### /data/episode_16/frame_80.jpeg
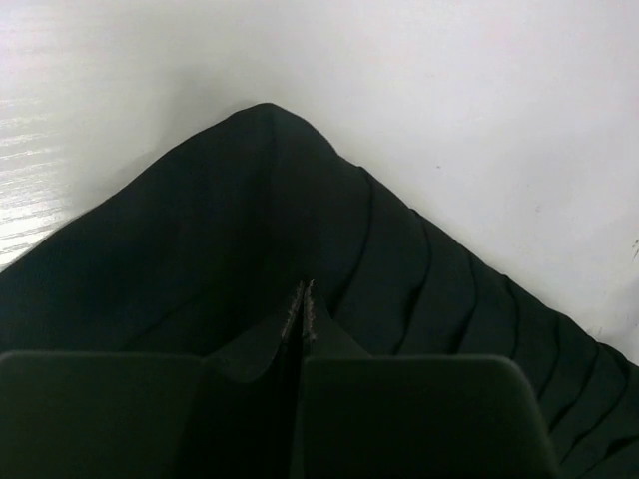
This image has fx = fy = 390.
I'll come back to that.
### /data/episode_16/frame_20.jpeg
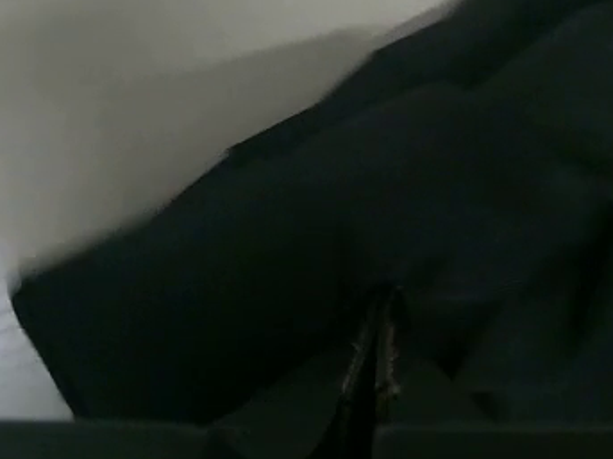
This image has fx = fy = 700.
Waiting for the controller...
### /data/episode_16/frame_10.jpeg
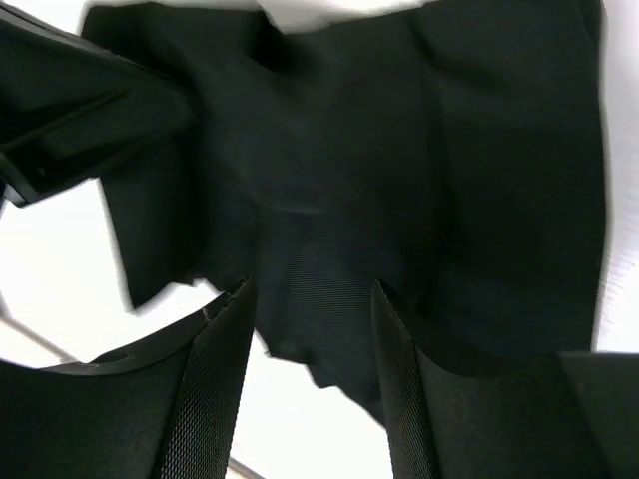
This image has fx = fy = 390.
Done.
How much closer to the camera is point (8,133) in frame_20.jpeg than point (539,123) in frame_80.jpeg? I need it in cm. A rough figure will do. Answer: 12 centimetres
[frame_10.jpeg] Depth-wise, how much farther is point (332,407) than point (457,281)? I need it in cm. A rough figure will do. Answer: 11 centimetres
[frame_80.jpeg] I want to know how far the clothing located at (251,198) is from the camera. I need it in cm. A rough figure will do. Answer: 17 centimetres
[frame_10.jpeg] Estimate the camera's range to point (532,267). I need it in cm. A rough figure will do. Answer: 17 centimetres
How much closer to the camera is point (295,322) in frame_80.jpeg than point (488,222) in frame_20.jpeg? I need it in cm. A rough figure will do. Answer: 8 centimetres
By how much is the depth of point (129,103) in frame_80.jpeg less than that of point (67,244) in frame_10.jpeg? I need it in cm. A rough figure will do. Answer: 24 centimetres
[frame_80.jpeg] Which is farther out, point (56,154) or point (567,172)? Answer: point (567,172)
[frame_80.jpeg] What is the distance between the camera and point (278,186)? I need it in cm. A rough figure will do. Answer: 18 centimetres
